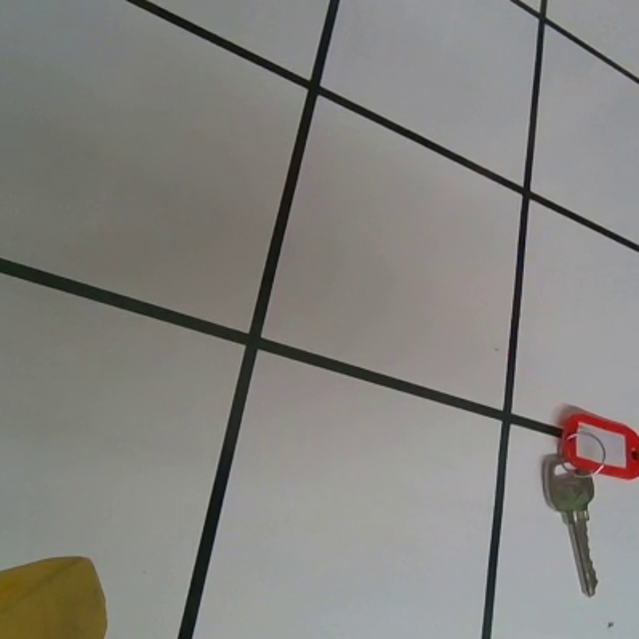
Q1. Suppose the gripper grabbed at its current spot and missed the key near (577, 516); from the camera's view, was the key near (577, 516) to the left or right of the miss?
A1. right

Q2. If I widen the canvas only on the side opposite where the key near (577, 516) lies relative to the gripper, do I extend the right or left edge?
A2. left

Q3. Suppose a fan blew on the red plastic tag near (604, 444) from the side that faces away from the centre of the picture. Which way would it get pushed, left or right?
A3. left

